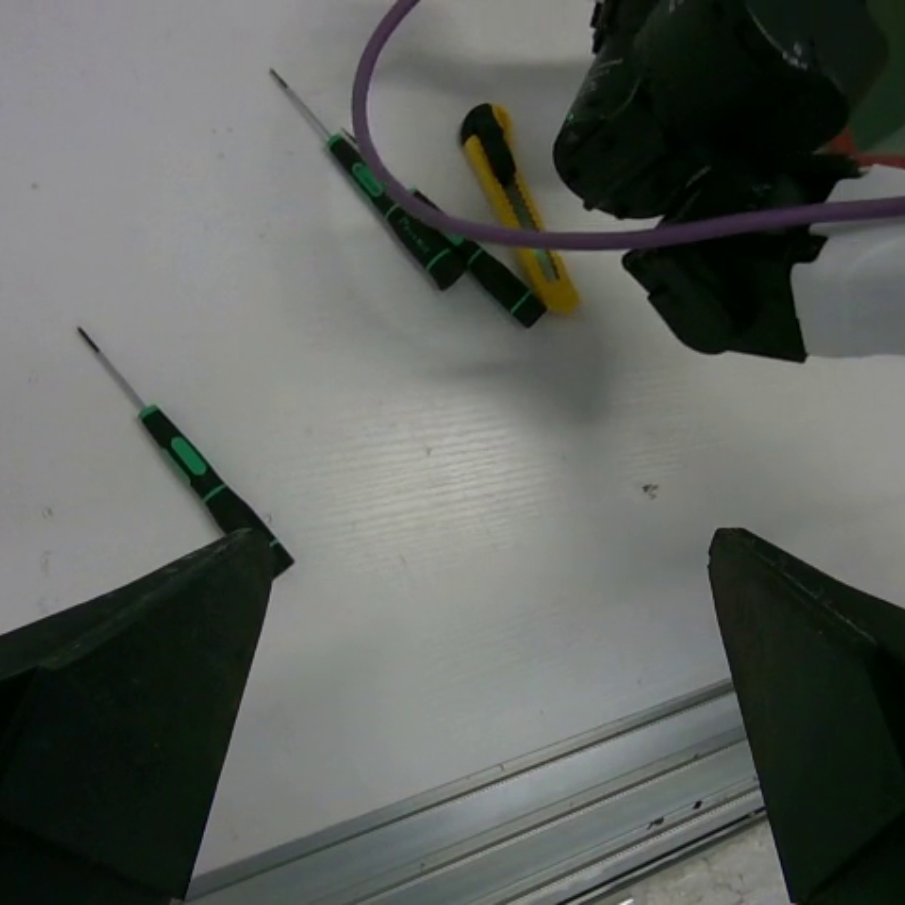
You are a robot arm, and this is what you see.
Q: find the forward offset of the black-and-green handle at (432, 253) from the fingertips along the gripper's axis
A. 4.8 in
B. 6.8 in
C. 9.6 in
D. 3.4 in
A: C.
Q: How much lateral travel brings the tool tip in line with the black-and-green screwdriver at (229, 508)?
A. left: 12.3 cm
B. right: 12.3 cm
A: A.
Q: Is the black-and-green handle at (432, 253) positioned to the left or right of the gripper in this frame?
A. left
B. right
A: A.
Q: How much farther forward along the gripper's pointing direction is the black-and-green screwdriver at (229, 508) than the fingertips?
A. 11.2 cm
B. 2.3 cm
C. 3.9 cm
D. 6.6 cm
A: A.
